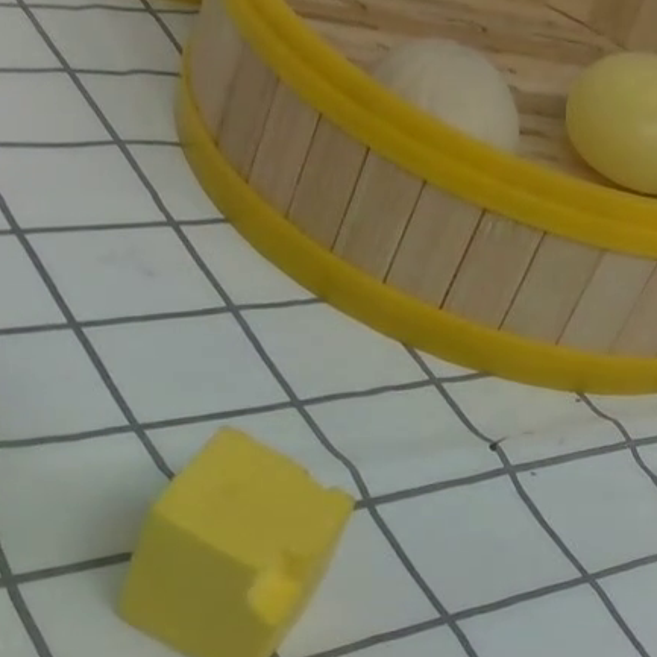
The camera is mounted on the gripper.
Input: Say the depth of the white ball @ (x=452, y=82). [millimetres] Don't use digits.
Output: three hundred ninety millimetres
